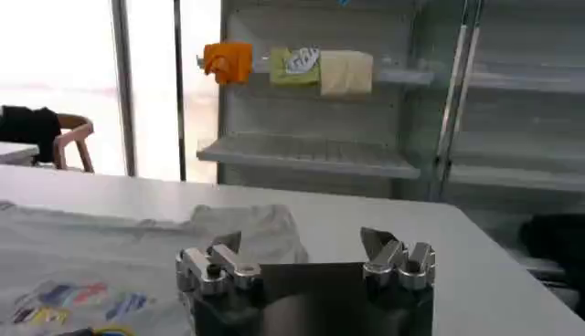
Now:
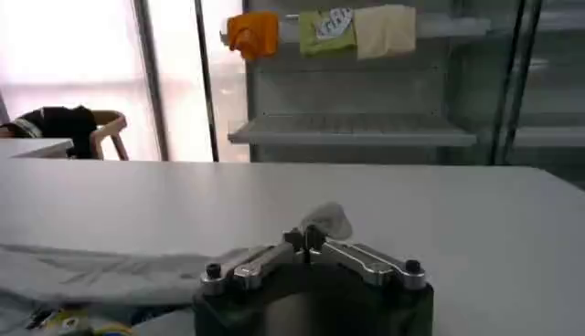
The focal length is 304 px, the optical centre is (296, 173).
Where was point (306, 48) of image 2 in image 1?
[275, 79]
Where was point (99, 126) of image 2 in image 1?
[63, 131]
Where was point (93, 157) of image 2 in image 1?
[55, 162]
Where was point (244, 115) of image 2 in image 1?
[214, 132]
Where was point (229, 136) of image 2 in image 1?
[198, 153]
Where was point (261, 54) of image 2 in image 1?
[234, 81]
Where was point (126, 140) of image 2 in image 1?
[91, 147]
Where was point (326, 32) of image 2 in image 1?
[294, 67]
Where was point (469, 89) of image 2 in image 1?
[417, 127]
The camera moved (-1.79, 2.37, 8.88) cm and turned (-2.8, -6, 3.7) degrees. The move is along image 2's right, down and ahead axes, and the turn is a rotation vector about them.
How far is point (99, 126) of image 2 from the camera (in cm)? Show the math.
Match in image 1: (63, 131)
Lens distortion: small
With the camera's turn undone = (63, 131) rotated by (2.8, 6, -3.7) degrees = (106, 132)
Disparity in x = 106 - 99 = 7 px, too small to triangulate
Depth ≈ 184.0 cm
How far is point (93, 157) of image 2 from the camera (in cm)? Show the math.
Match in image 1: (55, 162)
Lens distortion: small
With the camera's turn undone = (55, 162) rotated by (2.8, 6, -3.7) degrees = (102, 162)
Disparity in x = 102 - 93 = 9 px, too small to triangulate
Depth ≈ 144.0 cm
